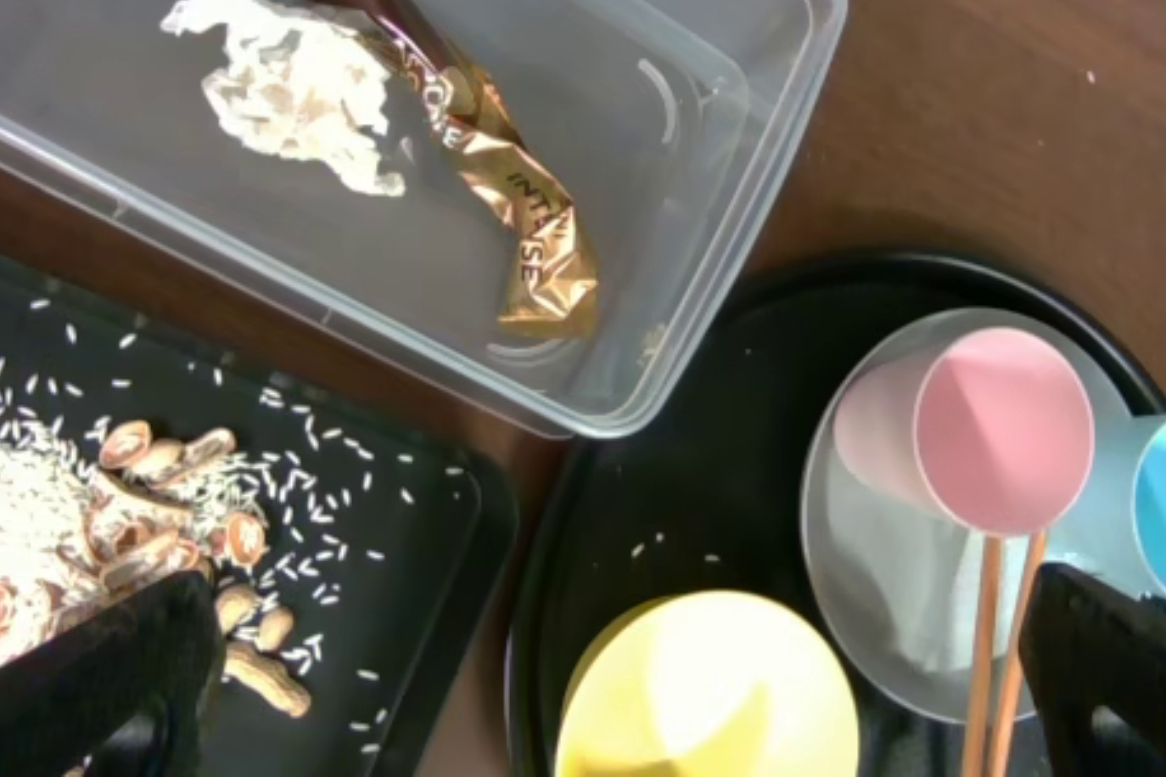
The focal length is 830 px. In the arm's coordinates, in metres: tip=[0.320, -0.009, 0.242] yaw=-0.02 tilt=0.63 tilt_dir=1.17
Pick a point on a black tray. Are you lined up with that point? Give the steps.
Black tray: at (398, 625)
Going straight down, the gripper lands at: (460, 474)
Gap right in the picture ≈ -0.023 m
Gap up in the picture ≈ -0.059 m
Picture right, in the arm's axes = (cos(yaw), sin(yaw)) = (cos(-0.02), sin(-0.02)) = (1.000, -0.020)
Picture up, in the arm's axes = (-sin(yaw), cos(yaw)) = (0.020, 1.000)
Move = gap right · picture right + gap up · picture up = -0.023 · (1.000, -0.020) + (-0.059) · (0.020, 1.000) = (-0.024, -0.059) m
Target = tip + move = (0.320, -0.009) + (-0.024, -0.059) = (0.296, -0.068) m
Distance to move = √((-0.024)² + (-0.059)²) = 0.064 m
Lined up (within 0.02 m)? 0.064 ≥ 0.02, so no
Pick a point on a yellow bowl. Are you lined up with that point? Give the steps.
Yellow bowl: at (709, 696)
Going straight down, the gripper lands at: (460, 474)
Gap right in the picture ≈ 0.106 m
Gap up in the picture ≈ -0.094 m
Picture right, in the arm's axes = (cos(yaw), sin(yaw)) = (cos(-0.02), sin(-0.02)) = (1.000, -0.020)
Picture up, in the arm's axes = (-sin(yaw), cos(yaw)) = (0.020, 1.000)
Move = gap right · picture right + gap up · picture up = 0.106 · (1.000, -0.020) + (-0.094) · (0.020, 1.000) = (0.104, -0.096) m
Target = tip + move = (0.320, -0.009) + (0.104, -0.096) = (0.424, -0.105) m
Distance to move = √(0.104² + (-0.096)²) = 0.142 m
Lined up (within 0.02 m)? 0.142 ≥ 0.02, so no
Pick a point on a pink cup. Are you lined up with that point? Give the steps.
Pink cup: at (963, 421)
Going straight down, the gripper lands at: (460, 474)
Gap right in the picture ≈ 0.187 m
Gap up in the picture ≈ 0.023 m
Picture right, in the arm's axes = (cos(yaw), sin(yaw)) = (cos(-0.02), sin(-0.02)) = (1.000, -0.020)
Picture up, in the arm's axes = (-sin(yaw), cos(yaw)) = (0.020, 1.000)
Move = gap right · picture right + gap up · picture up = 0.187 · (1.000, -0.020) + 0.023 · (0.020, 1.000) = (0.187, 0.019) m
Target = tip + move = (0.320, -0.009) + (0.187, 0.019) = (0.507, 0.010) m
Distance to move = √(0.187² + 0.019²) = 0.188 m
Lined up (within 0.02 m)? 0.188 ≥ 0.02, so no
